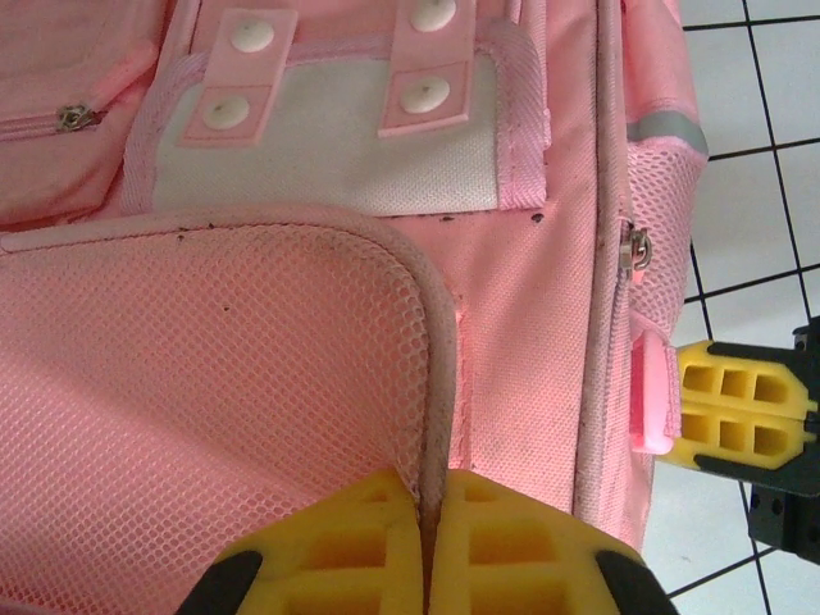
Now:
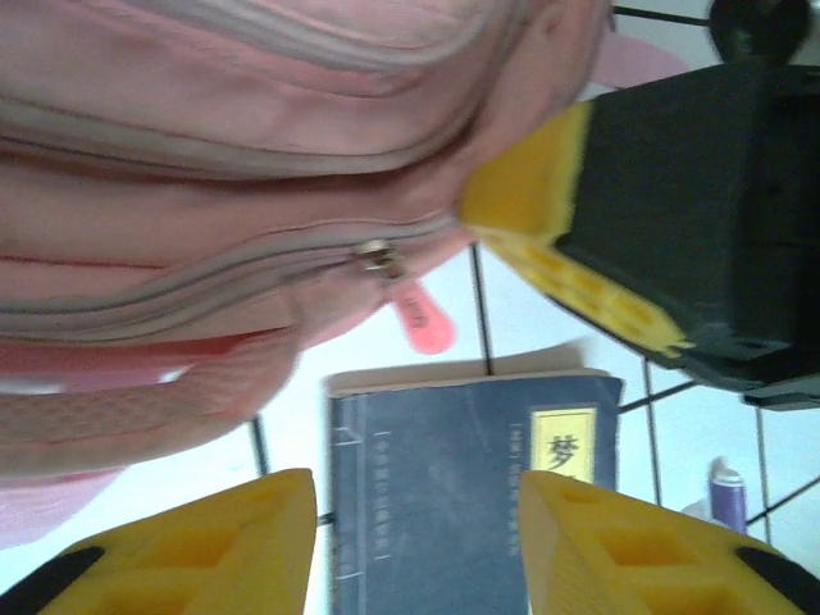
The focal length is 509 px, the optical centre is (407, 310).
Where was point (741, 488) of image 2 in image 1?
out of view
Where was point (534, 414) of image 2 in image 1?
out of view
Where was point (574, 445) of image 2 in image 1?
out of view
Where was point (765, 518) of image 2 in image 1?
out of view
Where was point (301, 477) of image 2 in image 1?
on the gripper
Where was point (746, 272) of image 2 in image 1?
out of view
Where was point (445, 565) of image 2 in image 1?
out of view
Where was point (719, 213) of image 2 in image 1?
out of view
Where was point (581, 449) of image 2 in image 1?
out of view
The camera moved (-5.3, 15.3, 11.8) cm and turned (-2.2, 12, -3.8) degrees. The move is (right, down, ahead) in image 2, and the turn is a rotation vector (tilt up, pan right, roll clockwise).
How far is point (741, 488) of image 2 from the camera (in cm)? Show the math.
Match in image 1: out of view, so can't triangulate
Estimated depth ≈ 29.1 cm
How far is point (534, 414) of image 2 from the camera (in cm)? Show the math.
Match in image 1: out of view, so can't triangulate
Estimated depth ≈ 21.6 cm
